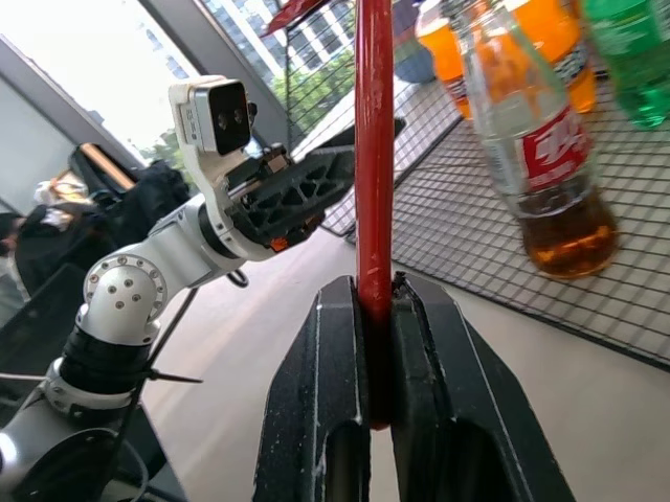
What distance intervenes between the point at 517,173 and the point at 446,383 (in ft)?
0.628

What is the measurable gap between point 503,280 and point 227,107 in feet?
0.701

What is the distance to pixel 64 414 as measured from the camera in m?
0.291

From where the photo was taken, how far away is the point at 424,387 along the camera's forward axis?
6.3 cm

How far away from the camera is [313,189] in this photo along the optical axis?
0.803 ft

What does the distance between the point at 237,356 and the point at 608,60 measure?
399 millimetres

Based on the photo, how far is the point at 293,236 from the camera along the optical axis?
11.16 inches

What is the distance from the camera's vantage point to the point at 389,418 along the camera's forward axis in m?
0.077

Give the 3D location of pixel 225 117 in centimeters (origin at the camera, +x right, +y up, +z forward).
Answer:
(-6.4, 8.1, 25.7)

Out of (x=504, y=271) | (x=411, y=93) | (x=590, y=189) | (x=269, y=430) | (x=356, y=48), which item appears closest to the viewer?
(x=269, y=430)

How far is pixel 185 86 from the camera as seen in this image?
25.3cm

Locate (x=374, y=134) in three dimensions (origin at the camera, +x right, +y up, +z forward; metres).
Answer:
(0.009, 0.023, 0.083)

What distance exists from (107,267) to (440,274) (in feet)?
0.806

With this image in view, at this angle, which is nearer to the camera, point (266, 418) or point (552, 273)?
point (266, 418)

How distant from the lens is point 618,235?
242 mm

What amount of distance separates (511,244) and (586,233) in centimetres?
7.0

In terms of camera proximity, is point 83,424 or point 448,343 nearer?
point 448,343

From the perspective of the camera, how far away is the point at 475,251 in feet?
1.040

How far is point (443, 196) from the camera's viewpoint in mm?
396

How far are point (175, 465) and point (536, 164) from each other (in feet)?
1.120

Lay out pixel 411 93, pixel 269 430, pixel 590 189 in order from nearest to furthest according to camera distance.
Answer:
pixel 269 430, pixel 590 189, pixel 411 93

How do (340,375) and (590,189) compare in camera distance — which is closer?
(340,375)

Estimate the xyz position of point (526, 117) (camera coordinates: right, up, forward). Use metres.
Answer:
(0.098, 0.066, 0.206)
